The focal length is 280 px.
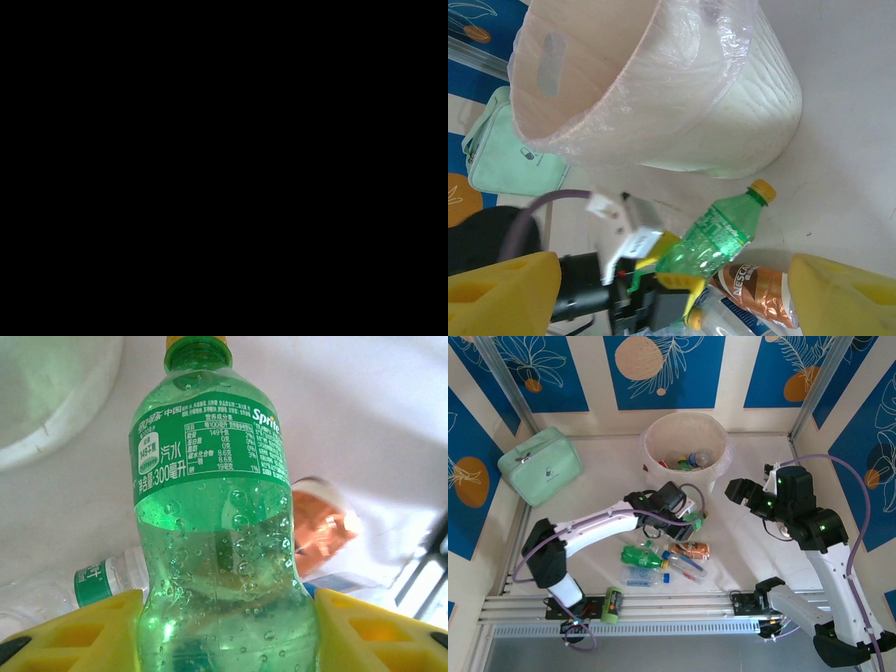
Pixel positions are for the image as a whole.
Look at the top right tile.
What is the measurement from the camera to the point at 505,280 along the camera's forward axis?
70 millimetres

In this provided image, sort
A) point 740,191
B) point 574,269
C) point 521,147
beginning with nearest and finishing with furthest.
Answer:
point 574,269, point 740,191, point 521,147

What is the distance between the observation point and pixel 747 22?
0.184m

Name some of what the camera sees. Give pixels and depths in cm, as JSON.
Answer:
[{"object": "bin", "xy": [742, 126], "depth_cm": 28.9}]

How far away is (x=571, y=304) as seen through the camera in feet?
0.784

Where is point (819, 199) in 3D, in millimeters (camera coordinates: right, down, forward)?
(192, 40, 351)

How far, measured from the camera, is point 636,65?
0.171 metres

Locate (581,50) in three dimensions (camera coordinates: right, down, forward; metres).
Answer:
(-0.122, -0.161, 0.374)

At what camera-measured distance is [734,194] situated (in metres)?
0.433

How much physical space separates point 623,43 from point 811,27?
0.280 m

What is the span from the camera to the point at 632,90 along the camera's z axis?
0.595 ft

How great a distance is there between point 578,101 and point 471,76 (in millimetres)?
623

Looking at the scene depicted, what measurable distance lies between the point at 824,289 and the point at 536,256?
8.5 cm

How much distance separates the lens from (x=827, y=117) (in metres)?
0.364

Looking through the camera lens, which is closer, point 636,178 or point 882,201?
point 882,201

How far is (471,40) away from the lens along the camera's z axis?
0.743 m

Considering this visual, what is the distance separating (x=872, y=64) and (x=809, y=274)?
0.372m

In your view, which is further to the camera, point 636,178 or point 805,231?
point 636,178
